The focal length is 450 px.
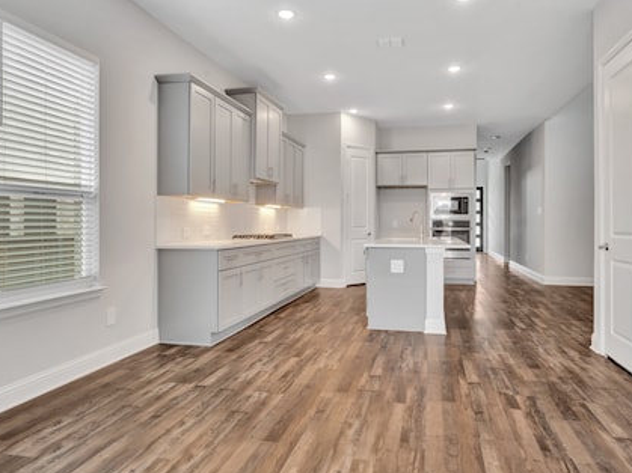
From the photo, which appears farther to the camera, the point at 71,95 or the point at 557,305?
the point at 557,305

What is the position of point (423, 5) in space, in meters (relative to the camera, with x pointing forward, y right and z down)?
(3.77, 0.90, -1.94)

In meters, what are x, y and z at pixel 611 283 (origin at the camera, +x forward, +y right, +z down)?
(3.41, 2.32, 0.37)

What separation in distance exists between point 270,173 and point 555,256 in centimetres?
517

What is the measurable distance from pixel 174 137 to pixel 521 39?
348 centimetres

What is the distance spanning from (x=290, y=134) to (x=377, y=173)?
1.90 m

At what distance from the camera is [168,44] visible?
14.1ft

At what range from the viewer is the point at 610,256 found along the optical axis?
343 centimetres

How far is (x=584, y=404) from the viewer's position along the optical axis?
257 cm

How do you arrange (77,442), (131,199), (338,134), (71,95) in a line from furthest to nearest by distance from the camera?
1. (338,134)
2. (131,199)
3. (71,95)
4. (77,442)

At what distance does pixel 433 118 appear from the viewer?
25.0 feet

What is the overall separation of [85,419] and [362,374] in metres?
1.72

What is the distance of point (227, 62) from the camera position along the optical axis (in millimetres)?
5196

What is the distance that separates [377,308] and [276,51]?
293cm

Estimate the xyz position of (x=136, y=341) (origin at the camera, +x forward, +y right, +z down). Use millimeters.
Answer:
(3812, -1481, 872)

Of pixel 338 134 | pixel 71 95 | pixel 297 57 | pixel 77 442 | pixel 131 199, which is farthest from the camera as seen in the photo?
pixel 338 134

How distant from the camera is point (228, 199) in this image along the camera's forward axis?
492 cm

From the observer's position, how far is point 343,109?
7.23 m

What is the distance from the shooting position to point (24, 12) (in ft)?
9.33

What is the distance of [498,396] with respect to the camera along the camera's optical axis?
8.88 feet

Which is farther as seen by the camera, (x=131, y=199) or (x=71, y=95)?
(x=131, y=199)

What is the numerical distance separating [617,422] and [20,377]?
342 cm

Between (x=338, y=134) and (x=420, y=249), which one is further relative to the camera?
(x=338, y=134)
